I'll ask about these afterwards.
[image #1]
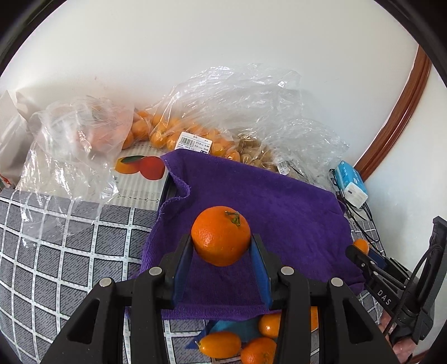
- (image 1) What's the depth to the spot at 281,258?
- 216 millimeters
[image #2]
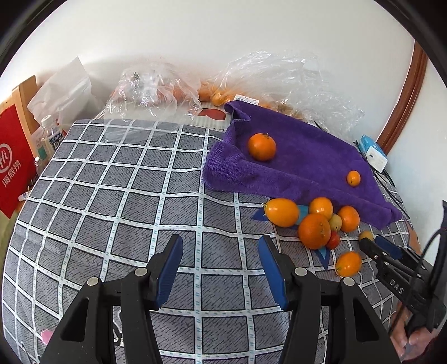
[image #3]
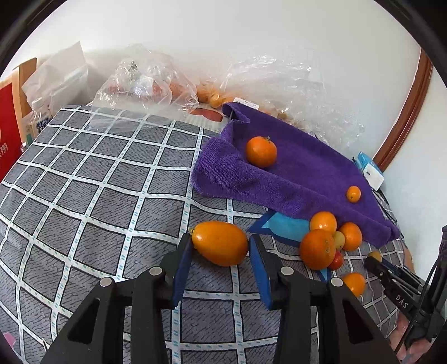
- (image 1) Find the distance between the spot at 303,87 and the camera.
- 310 millimeters
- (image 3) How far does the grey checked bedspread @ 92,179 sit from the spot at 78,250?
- 74 millimeters
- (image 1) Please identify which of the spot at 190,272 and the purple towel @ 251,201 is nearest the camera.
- The spot at 190,272
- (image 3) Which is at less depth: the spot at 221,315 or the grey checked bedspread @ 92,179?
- The spot at 221,315
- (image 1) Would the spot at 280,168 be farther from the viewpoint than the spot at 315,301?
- Yep
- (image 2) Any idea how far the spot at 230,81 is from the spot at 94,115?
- 380 millimeters
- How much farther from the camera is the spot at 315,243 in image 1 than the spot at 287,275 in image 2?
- 187 millimeters
